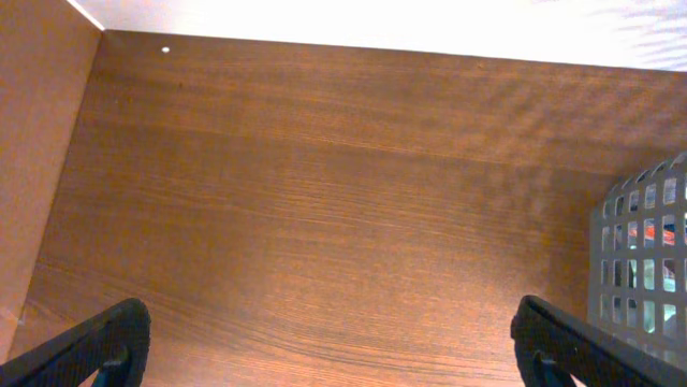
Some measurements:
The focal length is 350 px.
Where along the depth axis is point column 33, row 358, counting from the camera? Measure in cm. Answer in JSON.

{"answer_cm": 6.1}

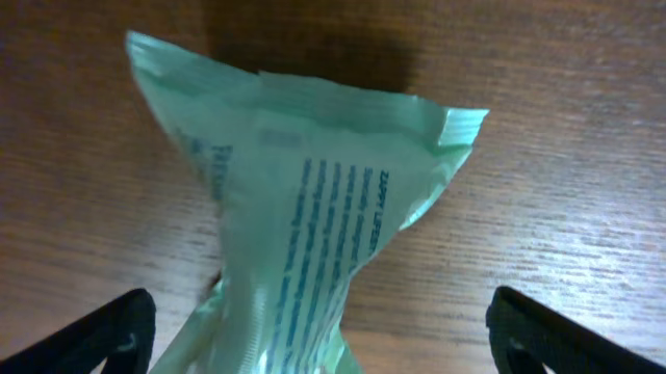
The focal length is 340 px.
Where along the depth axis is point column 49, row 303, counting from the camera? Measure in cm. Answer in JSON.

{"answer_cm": 13.6}

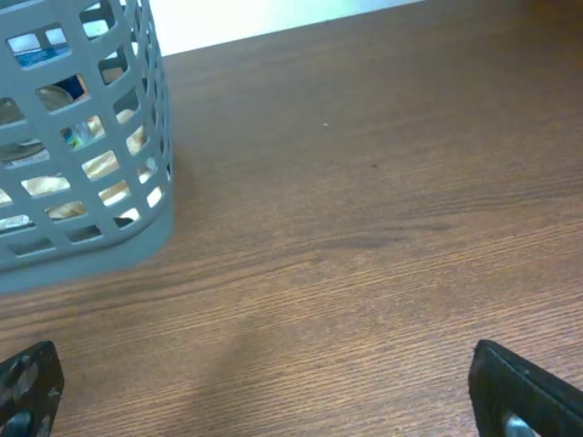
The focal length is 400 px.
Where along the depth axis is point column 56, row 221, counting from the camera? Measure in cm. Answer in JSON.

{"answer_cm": 23.3}

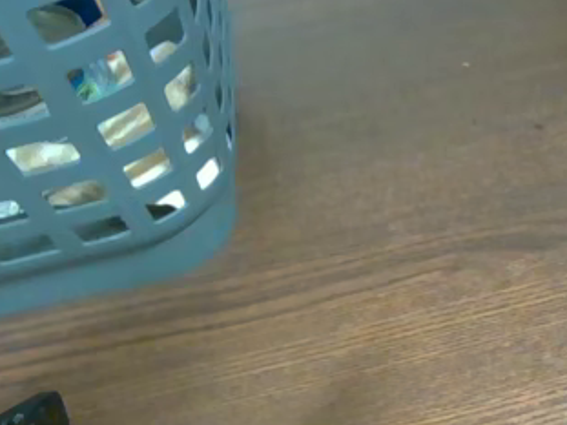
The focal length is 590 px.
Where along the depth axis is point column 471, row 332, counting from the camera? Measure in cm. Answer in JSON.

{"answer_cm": 24.4}

